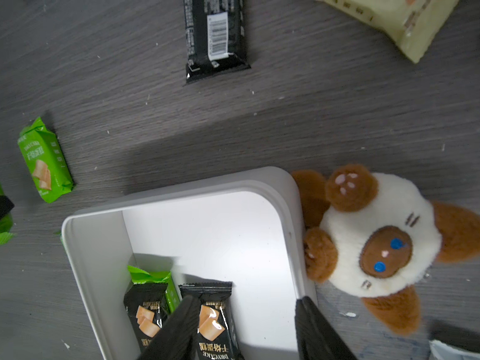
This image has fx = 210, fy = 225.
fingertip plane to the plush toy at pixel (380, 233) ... 2.9 centimeters
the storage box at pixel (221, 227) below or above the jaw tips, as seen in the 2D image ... Above
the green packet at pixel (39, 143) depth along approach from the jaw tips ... 15.6 centimeters
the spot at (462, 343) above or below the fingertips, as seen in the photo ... Below
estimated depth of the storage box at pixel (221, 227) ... 18.5 centimeters
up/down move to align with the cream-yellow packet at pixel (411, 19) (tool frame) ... Up: 11.2 centimeters
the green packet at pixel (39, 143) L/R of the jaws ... Left
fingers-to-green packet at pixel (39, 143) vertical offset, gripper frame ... Up: 2.6 centimeters
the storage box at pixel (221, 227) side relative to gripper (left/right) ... Left
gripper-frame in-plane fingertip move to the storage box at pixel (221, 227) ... Left: 3.0 centimeters and down: 2.5 centimeters
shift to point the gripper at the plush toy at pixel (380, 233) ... Right: 6.8 centimeters and up: 1.6 centimeters
